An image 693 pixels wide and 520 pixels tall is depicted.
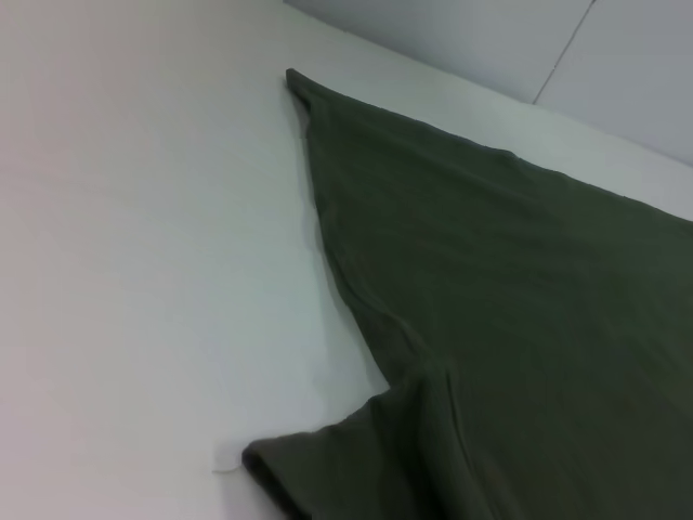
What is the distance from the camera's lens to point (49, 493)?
18.7 cm

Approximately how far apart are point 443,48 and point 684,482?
684 mm

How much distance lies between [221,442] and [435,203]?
0.976 ft

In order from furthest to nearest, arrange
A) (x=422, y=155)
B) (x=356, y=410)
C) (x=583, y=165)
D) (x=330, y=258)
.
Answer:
(x=583, y=165)
(x=422, y=155)
(x=330, y=258)
(x=356, y=410)

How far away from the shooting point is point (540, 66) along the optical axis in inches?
35.81

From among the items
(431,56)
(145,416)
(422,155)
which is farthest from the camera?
(431,56)

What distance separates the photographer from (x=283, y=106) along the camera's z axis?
525 millimetres

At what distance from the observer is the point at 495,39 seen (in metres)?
0.879

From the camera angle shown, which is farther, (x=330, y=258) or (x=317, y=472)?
(x=330, y=258)

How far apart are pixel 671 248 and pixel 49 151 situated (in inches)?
21.51

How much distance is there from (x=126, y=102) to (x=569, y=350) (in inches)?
12.03

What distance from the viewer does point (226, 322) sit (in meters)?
0.279

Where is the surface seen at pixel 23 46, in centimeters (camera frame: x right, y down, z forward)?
(-20.0, -13.9, 42.3)

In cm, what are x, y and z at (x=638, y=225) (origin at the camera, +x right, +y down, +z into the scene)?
(29.0, -3.7, 64.5)

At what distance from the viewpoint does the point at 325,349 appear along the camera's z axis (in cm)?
29.1

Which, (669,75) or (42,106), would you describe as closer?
(42,106)

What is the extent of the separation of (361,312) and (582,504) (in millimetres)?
127

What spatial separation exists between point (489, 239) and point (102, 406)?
1.036 feet

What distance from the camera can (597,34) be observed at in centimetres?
89.3

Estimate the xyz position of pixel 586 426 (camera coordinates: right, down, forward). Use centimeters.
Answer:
(11.9, 7.8, 31.9)

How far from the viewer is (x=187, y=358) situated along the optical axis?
252 mm

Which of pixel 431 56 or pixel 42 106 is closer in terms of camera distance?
pixel 42 106

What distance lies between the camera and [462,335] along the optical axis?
0.343 metres
